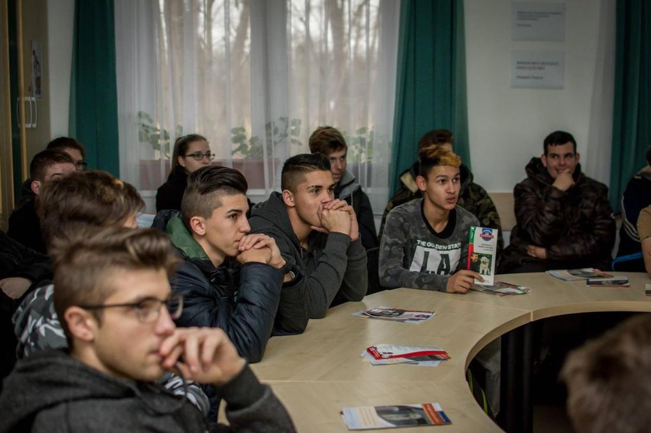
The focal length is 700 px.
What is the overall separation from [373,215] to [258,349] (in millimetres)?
3325

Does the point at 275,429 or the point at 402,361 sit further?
the point at 402,361

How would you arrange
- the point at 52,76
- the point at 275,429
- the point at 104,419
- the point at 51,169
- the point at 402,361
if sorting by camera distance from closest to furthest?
the point at 104,419 → the point at 275,429 → the point at 402,361 → the point at 51,169 → the point at 52,76

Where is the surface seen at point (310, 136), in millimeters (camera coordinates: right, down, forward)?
(-103, -566, 4938)

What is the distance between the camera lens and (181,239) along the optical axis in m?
2.34

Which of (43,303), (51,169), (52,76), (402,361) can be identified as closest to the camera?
(43,303)

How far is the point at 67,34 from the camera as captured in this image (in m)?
5.12

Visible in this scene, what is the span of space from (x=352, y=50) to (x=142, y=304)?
4.25m

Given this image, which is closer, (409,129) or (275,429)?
(275,429)

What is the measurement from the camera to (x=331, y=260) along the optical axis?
279 centimetres

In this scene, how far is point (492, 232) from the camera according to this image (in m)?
3.11

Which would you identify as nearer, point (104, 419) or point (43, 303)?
point (104, 419)

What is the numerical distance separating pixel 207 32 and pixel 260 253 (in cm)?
330

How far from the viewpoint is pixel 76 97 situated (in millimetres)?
5115

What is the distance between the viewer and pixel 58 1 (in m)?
5.05

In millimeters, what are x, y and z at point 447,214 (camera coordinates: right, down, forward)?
(633, -10, 3628)

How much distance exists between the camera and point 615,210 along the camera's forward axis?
5.44 metres

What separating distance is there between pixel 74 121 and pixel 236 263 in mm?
3159

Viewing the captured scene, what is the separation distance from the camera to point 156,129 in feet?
17.0

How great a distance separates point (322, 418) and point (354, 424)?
9cm

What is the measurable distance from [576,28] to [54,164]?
405 centimetres

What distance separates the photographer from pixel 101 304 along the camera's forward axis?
125 centimetres

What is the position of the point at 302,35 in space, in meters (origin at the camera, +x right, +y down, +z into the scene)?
(-0.17, -1.35, 5.21)
